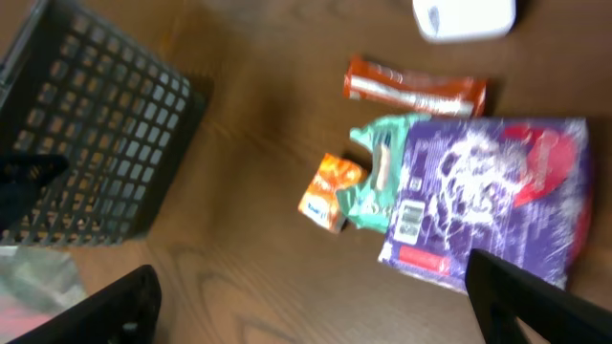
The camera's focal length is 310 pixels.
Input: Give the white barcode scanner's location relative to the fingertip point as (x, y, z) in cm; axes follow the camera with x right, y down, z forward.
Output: [14.6, -18.0, 20.3]
